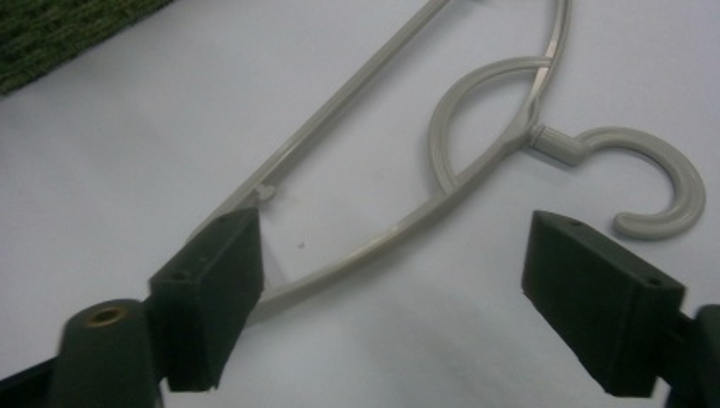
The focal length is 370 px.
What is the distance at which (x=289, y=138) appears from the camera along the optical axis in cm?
21.0

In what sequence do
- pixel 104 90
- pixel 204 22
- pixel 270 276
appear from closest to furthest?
1. pixel 270 276
2. pixel 104 90
3. pixel 204 22

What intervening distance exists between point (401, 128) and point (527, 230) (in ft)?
0.29

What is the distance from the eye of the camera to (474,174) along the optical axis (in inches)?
7.22

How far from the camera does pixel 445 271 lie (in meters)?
0.17

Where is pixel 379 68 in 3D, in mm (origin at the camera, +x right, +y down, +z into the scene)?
(13, -88, 240)

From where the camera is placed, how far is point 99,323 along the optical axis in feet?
0.20

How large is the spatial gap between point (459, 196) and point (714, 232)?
0.11m

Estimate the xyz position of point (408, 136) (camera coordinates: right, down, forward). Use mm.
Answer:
(28, -38, 212)

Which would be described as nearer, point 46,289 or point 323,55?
point 46,289

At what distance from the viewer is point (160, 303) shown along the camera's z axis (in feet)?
0.21

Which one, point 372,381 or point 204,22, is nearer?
point 372,381

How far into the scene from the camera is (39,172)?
0.753 ft

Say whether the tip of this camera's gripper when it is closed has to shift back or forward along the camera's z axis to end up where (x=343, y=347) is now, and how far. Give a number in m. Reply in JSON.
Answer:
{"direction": "forward", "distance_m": 0.044}

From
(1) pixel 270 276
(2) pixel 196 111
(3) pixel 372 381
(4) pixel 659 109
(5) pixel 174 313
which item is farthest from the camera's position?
(2) pixel 196 111

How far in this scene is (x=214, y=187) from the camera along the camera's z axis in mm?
209

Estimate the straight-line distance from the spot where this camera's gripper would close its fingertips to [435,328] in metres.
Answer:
0.07

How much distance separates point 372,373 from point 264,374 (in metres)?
0.05

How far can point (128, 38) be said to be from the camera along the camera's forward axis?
0.30 m

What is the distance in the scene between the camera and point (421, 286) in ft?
0.55

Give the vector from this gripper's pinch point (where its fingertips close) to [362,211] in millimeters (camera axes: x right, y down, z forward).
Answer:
(-7, -3, 77)

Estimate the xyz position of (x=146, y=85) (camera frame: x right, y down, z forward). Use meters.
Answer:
(-0.152, -0.084, 0.263)

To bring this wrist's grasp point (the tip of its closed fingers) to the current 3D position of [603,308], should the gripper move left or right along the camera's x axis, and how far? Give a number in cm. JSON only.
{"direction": "right", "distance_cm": 3.9}

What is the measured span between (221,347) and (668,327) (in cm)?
8.3

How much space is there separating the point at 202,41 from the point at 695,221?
32.6cm

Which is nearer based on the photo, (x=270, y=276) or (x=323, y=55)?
(x=270, y=276)
